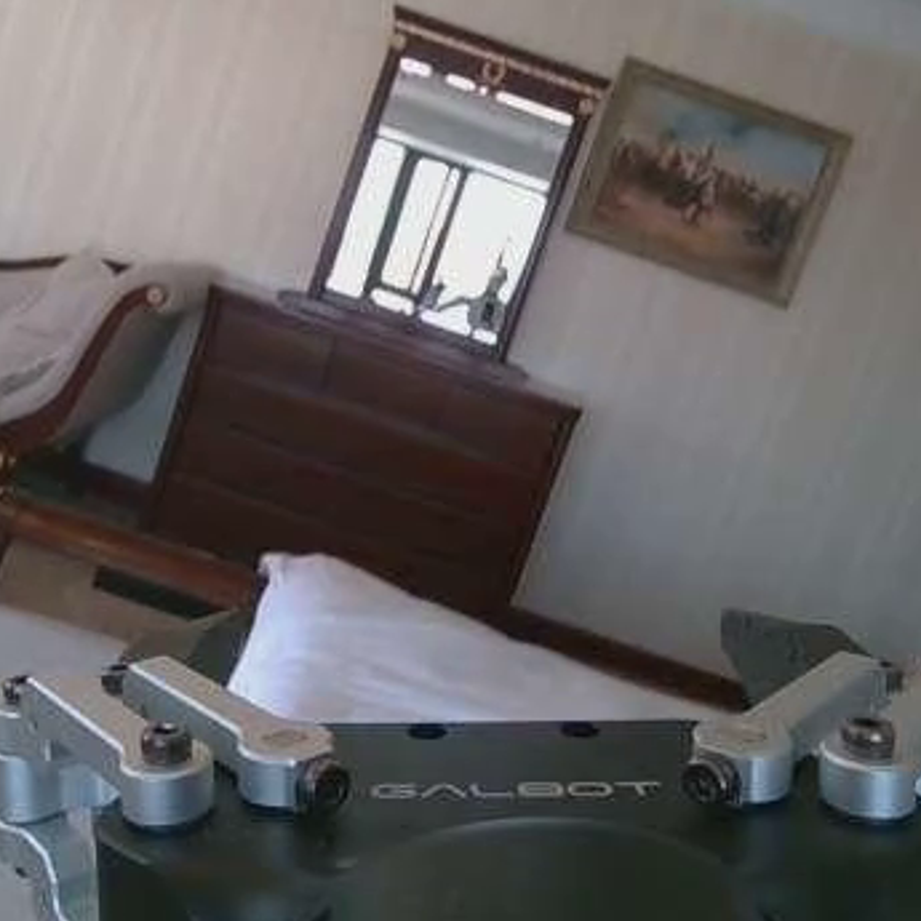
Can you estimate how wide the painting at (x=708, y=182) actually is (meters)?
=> 0.795 m
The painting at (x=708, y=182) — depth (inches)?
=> 139.2 in
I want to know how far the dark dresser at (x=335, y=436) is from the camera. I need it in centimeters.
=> 318.1 cm
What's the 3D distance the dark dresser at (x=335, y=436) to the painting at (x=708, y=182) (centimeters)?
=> 152.4 cm
